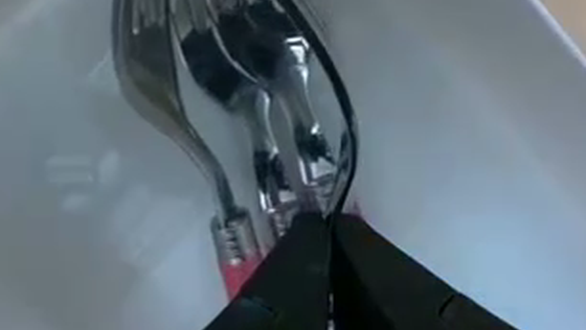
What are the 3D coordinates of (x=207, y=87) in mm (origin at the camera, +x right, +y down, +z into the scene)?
(-21, -19, 153)

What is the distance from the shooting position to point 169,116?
15.6cm

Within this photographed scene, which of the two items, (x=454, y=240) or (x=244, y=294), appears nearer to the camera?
(x=244, y=294)

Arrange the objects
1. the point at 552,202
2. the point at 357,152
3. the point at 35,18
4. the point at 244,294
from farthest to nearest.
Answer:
the point at 552,202
the point at 357,152
the point at 35,18
the point at 244,294

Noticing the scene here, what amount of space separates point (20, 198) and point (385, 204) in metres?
0.100

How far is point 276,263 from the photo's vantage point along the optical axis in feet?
0.274

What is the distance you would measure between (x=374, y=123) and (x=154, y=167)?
6.2 centimetres

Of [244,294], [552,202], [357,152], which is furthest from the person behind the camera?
[552,202]

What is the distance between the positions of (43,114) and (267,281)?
10.3cm

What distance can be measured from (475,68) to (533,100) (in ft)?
0.069

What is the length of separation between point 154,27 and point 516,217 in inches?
4.72

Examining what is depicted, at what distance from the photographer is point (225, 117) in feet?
0.514

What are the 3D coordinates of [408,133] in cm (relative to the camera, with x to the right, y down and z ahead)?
(3.3, -0.9, 17.7)

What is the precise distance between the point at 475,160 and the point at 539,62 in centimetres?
3.4

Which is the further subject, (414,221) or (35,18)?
(414,221)

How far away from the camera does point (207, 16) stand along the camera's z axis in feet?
0.482

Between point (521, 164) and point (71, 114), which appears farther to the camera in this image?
point (521, 164)

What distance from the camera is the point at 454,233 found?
7.36 inches

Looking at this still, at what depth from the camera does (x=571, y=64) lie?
18.2 cm

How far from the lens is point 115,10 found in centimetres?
15.0

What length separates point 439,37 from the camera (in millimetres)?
174

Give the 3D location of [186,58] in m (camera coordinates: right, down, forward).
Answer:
(-0.026, -0.026, 0.151)

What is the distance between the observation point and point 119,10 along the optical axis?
149mm
